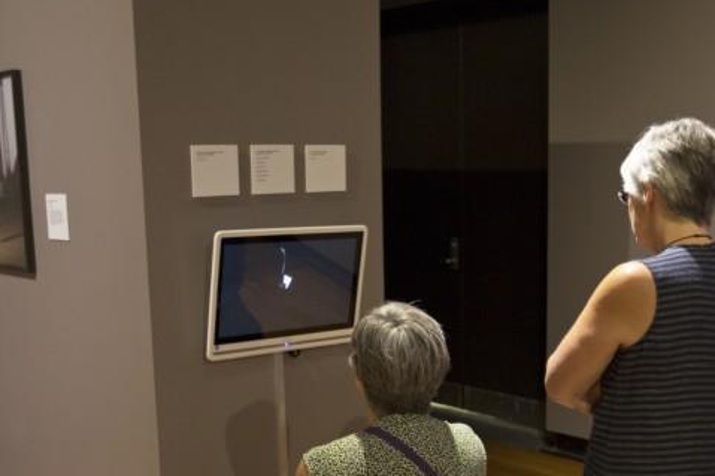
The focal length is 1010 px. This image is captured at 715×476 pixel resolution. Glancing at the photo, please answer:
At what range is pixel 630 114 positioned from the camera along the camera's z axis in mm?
5142

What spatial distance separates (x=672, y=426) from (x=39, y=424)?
3.00 meters

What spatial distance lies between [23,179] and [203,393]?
1.21m

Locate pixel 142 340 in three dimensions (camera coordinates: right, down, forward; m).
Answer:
(-0.69, 0.34, 3.31)

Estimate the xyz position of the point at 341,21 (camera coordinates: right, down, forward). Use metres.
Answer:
(-0.05, -0.76, 3.71)

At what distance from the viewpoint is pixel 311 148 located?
3.62 meters

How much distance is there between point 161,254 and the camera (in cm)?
328

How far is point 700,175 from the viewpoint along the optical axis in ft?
6.00

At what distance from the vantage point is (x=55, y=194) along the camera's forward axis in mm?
3779

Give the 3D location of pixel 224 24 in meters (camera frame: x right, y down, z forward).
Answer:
(-0.43, -0.69, 3.41)

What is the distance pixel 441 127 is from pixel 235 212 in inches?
131

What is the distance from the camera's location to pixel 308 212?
11.9ft

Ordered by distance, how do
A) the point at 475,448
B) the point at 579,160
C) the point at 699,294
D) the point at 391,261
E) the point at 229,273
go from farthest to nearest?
the point at 391,261 → the point at 579,160 → the point at 229,273 → the point at 475,448 → the point at 699,294

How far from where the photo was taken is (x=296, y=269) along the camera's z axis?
11.5ft

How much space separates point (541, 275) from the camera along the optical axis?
5800 mm

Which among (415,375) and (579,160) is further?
(579,160)

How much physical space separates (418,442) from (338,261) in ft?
5.47

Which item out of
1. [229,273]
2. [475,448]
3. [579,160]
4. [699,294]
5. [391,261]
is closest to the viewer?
[699,294]

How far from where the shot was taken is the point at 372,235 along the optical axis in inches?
149

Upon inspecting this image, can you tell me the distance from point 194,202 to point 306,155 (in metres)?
0.46

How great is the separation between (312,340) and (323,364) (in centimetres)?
16

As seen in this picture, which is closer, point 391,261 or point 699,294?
point 699,294

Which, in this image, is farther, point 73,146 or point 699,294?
point 73,146
